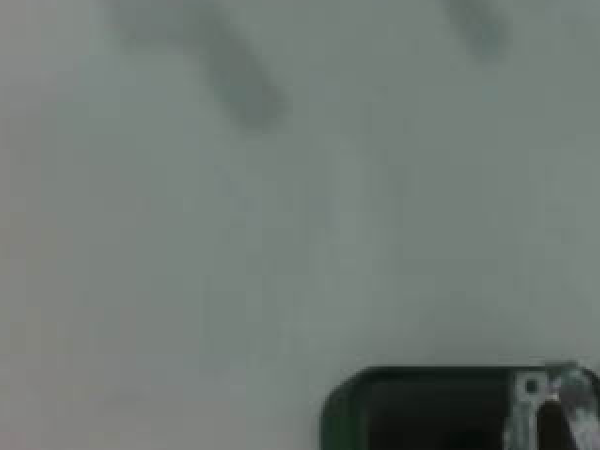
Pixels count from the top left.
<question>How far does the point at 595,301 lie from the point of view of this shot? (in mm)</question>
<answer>284 millimetres</answer>
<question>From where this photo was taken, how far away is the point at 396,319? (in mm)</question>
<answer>260 millimetres</answer>
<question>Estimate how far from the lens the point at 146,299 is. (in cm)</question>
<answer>24.0 centimetres</answer>
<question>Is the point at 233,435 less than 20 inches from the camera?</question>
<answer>yes</answer>
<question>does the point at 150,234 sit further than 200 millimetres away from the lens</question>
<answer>yes</answer>
